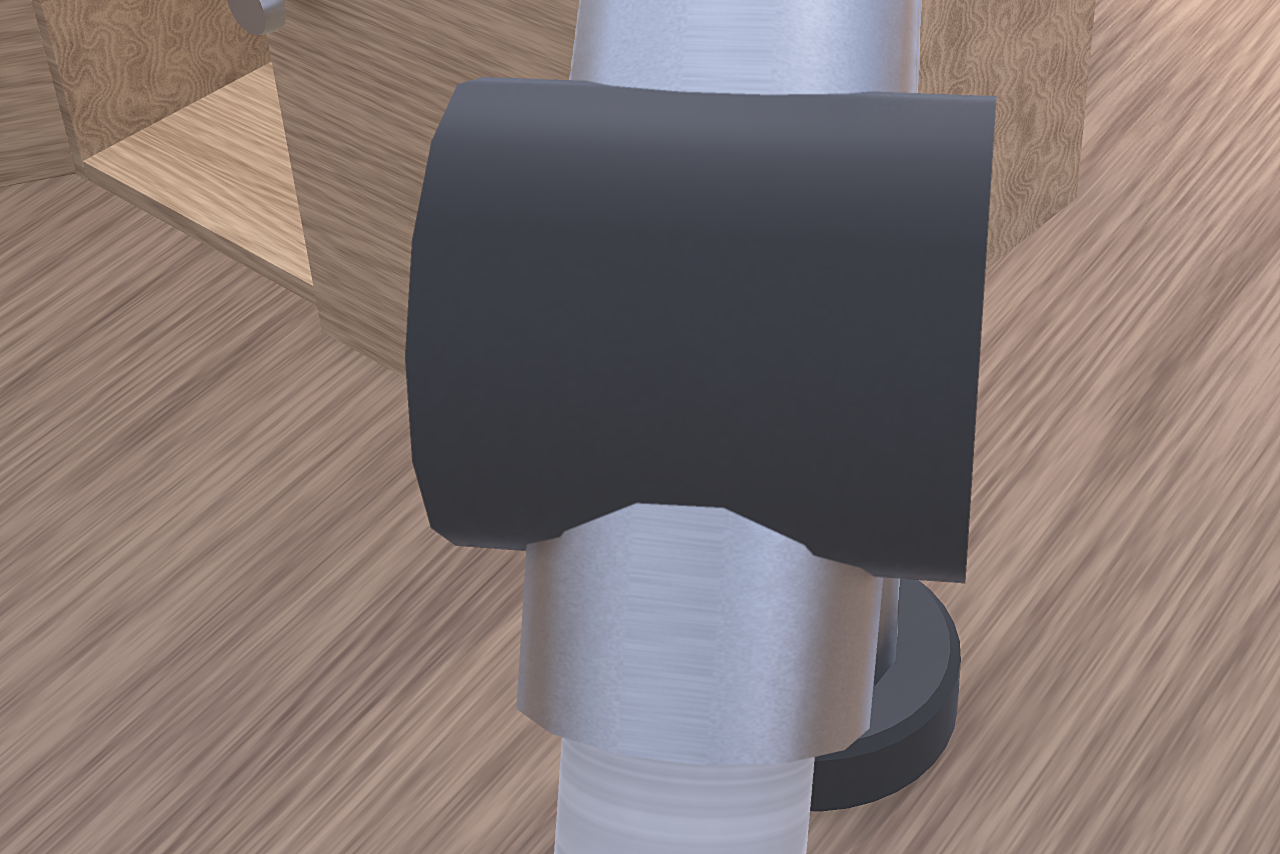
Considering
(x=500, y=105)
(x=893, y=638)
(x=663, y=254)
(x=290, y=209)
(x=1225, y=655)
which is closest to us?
(x=663, y=254)

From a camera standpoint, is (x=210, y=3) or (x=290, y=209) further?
(x=210, y=3)

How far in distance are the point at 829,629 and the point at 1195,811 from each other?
436 millimetres

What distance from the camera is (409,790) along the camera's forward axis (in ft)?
2.53

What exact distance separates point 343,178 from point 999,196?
0.31 m

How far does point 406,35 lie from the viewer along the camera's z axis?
2.691 feet

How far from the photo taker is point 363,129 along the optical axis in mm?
876

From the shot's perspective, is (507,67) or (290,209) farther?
(290,209)

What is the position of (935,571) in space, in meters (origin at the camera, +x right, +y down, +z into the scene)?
(0.050, 0.024, 0.352)

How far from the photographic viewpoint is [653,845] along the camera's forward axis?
14.23 inches

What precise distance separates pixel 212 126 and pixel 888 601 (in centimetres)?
55.0

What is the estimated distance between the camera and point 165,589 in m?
0.86

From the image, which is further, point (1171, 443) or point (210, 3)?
point (210, 3)

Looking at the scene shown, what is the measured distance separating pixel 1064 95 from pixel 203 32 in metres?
0.46

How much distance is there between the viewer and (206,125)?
1.12m

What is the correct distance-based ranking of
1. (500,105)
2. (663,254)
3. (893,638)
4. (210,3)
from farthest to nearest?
(210,3) → (893,638) → (500,105) → (663,254)

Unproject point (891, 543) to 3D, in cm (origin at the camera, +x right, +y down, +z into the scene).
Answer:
(4.1, 1.9, 34.2)

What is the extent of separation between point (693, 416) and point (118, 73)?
2.749 ft

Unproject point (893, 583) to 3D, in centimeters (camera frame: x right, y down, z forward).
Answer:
(8.9, 5.5, 73.2)

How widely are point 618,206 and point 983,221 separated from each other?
0.06 metres

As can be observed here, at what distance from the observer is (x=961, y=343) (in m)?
0.32

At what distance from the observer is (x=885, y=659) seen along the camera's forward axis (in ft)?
2.46

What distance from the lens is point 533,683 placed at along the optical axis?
36.5cm
